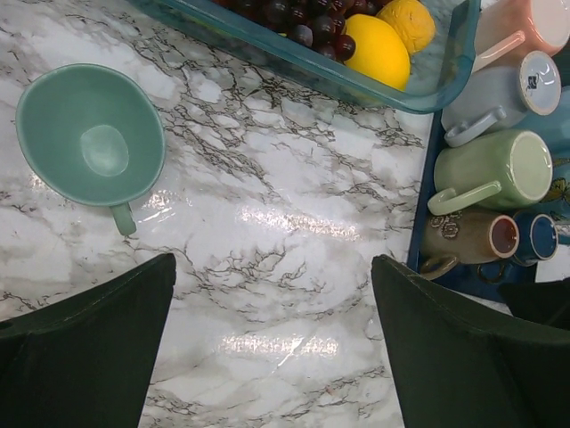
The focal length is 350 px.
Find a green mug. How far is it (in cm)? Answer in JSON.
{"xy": [501, 171], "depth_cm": 34.4}
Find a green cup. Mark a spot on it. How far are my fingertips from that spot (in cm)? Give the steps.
Where the fingertips would meet: pixel (272, 262), depth ≈ 14.9 cm
Green cup: pixel (90, 127), depth ≈ 27.6 cm
Ahead = object depth - fingertip depth = 27.6 - 14.9 = 12.7 cm
Right of the fingertips ≈ -15.1 cm
Down from the fingertips ≈ -9.1 cm
Distance = sqrt(ahead^2 + right^2 + down^2) = sqrt(12.7^2 + (-15.1)^2 + (-9.1)^2) = 21.7 cm
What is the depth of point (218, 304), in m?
0.318
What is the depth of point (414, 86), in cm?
41.5
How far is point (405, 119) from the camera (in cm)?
40.8
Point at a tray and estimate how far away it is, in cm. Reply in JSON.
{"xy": [464, 280], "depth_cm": 43.1}
